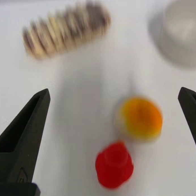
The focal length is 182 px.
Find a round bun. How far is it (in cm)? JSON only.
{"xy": [140, 118], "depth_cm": 21.6}
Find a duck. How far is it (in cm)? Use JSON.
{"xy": [114, 165], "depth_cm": 19.8}
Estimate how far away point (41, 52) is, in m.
0.299
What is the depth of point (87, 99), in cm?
27.7
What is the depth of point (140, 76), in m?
0.289
